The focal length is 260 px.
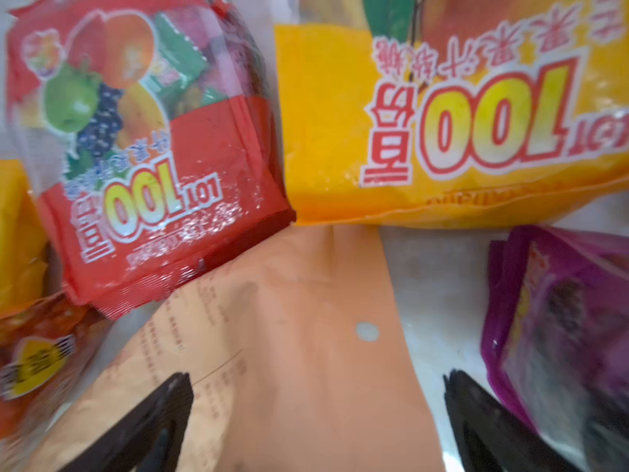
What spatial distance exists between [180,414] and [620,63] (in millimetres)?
165

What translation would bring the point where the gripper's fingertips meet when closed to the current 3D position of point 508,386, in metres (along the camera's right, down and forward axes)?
(0.087, 0.012, 0.023)

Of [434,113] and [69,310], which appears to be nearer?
[434,113]

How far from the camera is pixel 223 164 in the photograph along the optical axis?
0.12 metres

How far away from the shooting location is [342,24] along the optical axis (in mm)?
77

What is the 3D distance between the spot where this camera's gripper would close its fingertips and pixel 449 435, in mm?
94

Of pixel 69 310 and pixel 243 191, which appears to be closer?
pixel 243 191

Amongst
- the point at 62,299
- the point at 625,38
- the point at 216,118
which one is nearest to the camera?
the point at 625,38

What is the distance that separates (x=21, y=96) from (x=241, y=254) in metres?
0.14

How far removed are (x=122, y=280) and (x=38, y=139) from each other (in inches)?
3.22

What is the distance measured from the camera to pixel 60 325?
15.6 centimetres

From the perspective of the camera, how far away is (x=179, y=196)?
0.414 feet

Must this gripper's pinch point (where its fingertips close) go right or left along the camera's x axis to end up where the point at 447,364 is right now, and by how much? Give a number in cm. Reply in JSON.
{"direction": "right", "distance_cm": 7.1}

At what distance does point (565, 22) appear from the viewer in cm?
7.1

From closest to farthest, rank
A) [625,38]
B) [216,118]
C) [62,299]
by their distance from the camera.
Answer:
1. [625,38]
2. [216,118]
3. [62,299]

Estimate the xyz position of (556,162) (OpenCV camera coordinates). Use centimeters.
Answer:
(7.0, -2.0, 7.6)

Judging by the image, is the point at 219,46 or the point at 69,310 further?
the point at 69,310

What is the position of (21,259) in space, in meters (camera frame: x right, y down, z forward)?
(-0.196, 0.015, 0.177)

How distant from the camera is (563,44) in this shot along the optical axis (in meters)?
0.07

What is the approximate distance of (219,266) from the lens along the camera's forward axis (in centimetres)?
13.7

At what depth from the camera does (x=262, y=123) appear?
131mm

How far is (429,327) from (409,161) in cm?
9.7

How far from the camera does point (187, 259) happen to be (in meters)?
0.14

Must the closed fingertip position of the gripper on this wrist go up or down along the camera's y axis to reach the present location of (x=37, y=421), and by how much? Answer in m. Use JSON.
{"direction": "down", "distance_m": 0.054}

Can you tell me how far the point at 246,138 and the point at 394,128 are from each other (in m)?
0.07

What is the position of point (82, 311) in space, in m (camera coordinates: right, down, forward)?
(-0.147, 0.045, 0.167)

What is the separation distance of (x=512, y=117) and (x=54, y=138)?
0.658 ft
